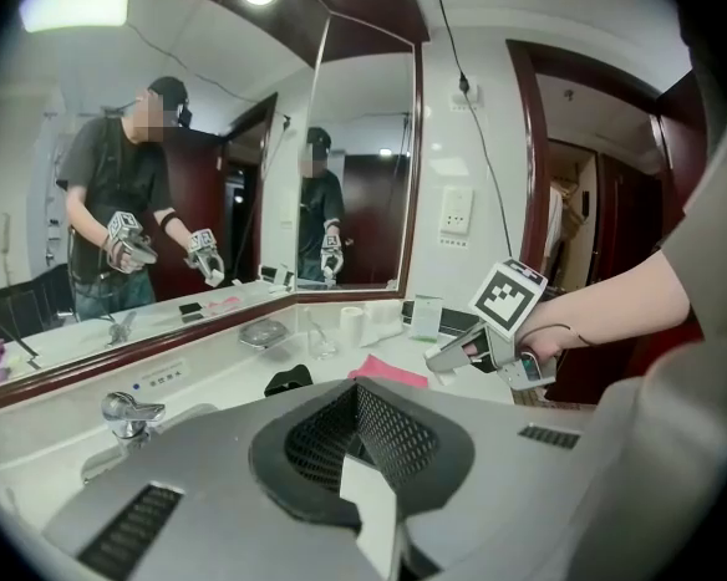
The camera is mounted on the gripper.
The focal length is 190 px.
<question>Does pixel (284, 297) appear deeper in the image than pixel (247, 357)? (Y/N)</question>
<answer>Y</answer>
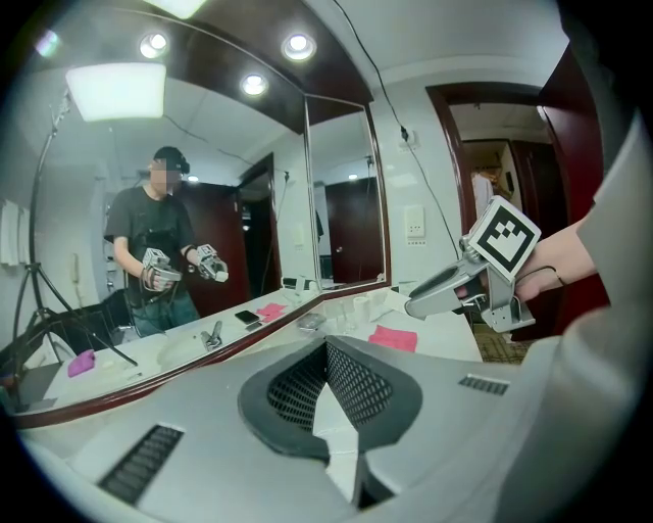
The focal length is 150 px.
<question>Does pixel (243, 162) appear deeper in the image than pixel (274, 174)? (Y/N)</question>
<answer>Y</answer>
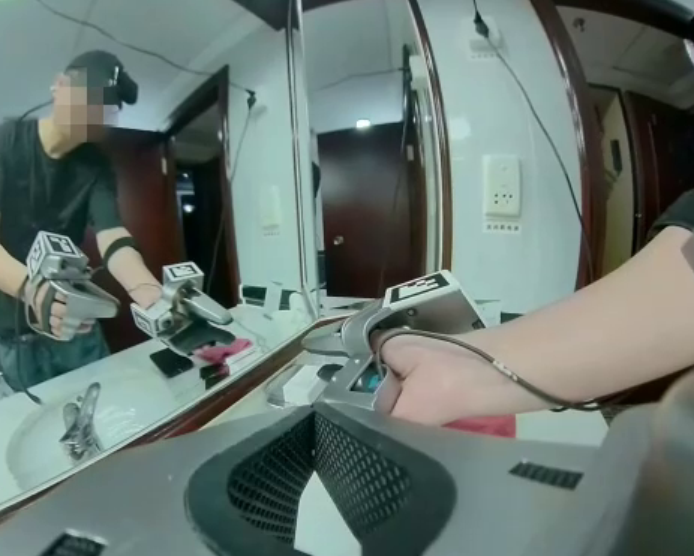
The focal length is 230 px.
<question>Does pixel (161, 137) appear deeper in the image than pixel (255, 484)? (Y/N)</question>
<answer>Y</answer>
